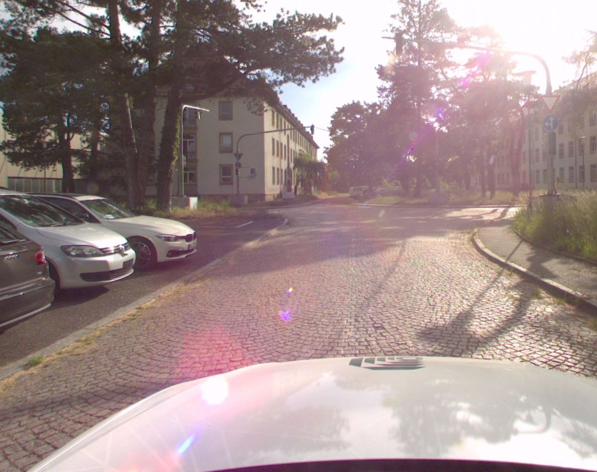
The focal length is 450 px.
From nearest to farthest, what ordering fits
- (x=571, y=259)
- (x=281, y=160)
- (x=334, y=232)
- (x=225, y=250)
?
(x=571, y=259), (x=225, y=250), (x=334, y=232), (x=281, y=160)

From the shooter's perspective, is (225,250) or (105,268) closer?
(105,268)

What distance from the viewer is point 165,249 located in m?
9.38

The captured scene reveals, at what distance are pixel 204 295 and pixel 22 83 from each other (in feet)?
56.9

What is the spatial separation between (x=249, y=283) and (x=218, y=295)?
77 cm

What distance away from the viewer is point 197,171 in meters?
51.4

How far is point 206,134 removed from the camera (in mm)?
50924

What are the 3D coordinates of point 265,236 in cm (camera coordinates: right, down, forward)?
(-98, -3, 1609)

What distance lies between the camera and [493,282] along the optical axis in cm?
711

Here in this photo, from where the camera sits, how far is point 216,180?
51310 millimetres

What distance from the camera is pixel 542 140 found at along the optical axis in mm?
65272

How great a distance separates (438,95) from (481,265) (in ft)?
110

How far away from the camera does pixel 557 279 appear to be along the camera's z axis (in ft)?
21.7

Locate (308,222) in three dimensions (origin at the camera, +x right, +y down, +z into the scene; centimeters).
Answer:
(64, -66, 2159)

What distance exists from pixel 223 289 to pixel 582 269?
6158 millimetres

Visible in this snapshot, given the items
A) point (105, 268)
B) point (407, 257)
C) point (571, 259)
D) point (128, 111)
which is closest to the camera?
point (105, 268)

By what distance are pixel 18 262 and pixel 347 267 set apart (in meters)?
5.41

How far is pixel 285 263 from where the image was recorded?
9633 mm

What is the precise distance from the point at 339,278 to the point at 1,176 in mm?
57839

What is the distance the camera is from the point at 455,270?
8.17 m

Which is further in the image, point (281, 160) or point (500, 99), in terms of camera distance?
point (281, 160)

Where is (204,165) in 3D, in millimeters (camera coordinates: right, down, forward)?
(-9818, -7727, 51291)

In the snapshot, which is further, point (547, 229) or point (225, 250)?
point (225, 250)
